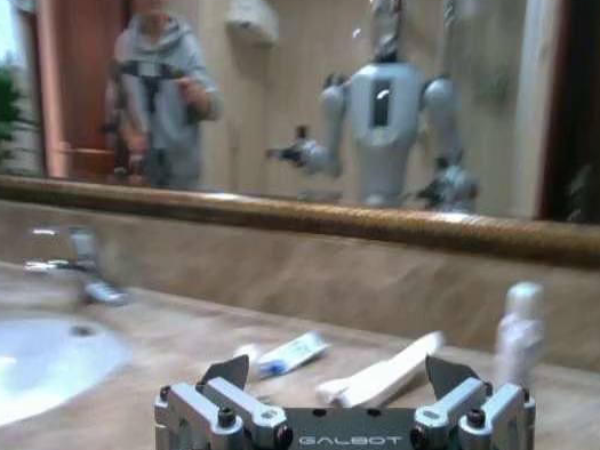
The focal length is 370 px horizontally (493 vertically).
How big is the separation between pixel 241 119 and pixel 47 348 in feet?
7.434

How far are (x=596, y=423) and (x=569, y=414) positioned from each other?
1.12 inches

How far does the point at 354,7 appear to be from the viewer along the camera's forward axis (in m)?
2.825

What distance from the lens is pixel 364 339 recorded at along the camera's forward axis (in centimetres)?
65.0

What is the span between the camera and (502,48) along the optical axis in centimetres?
207.8

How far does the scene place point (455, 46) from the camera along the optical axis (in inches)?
86.92

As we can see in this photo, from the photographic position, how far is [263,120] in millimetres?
3023

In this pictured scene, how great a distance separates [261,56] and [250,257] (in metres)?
2.387

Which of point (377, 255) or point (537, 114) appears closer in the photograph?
point (377, 255)

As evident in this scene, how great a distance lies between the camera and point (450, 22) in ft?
7.210

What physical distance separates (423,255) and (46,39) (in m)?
2.542

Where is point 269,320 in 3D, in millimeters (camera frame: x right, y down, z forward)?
(-59, 138, 718)

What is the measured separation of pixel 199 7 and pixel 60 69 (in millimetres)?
900

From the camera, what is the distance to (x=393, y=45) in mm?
1350

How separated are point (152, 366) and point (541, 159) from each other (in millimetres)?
1558

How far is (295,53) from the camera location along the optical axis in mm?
2992

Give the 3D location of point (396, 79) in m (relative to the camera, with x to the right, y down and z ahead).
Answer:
(0.348, -0.394, 1.349)

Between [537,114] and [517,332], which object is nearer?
[517,332]

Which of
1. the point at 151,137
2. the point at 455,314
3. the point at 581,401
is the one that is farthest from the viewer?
the point at 151,137

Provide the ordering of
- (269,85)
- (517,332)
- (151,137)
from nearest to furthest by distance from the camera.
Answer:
(517,332) → (151,137) → (269,85)

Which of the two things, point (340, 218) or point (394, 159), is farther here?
point (394, 159)

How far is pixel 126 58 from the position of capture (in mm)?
1680

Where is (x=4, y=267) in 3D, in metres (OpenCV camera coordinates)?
(-0.723, 0.080, 0.943)
